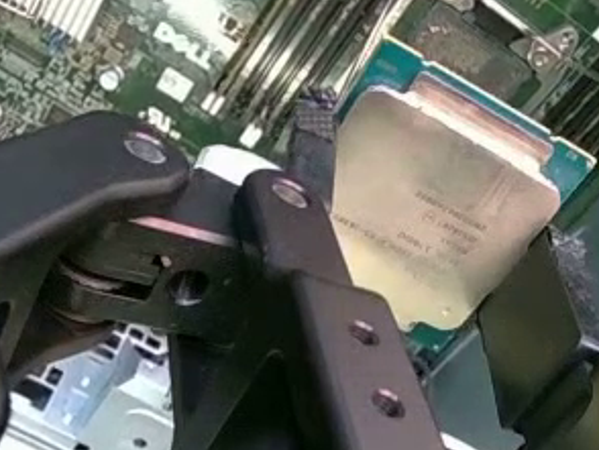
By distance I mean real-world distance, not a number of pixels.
The direct distance between pixel (182, 80) and pixel (288, 229) works out to 27.0 cm.
The direct distance between pixel (437, 94) and pixel (341, 229) works out to 2.9 cm.
The direct distance between pixel (157, 102) and pixel (263, 328) works out to 28.8 cm.
Along the camera's viewing axis, pixel (341, 229) is 14.7 cm out.
The estimated depth of pixel (437, 94) from the camera is 13.7 cm.
